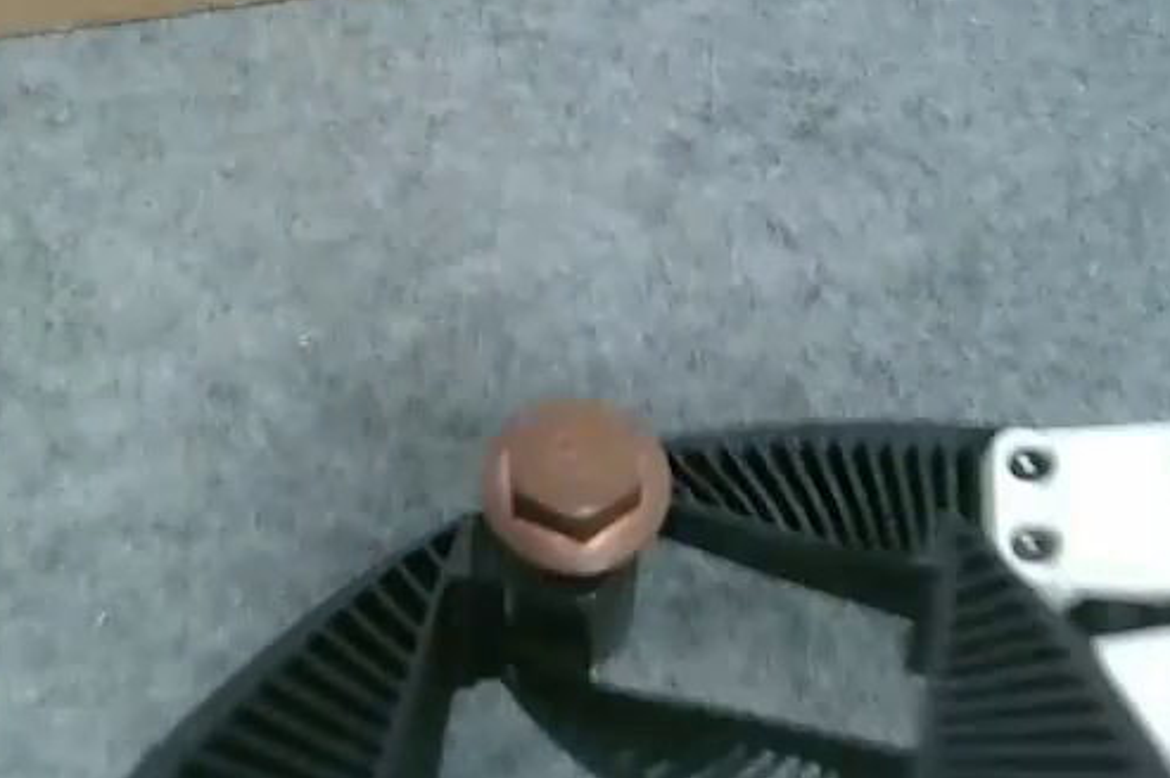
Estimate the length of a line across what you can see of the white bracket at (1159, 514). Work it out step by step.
Real size ≈ 2.1 cm
Edges: (1155, 424), (1163, 604)
Apparent size = √((1163 − 1155)² + (604 − 424)²) = 180 px
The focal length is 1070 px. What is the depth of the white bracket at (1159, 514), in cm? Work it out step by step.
Distance from the camera = focal length × real size ÷ apparent size = 1070 × 2.1 ÷ 180 = 12.5 cm
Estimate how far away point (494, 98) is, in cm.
35.0
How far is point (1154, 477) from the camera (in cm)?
12.5
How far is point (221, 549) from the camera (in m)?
0.25
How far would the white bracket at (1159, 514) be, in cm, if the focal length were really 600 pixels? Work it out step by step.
Distance from the camera = focal length × real size ÷ apparent size = 600 × 2.1 ÷ 180 = 7.0 cm
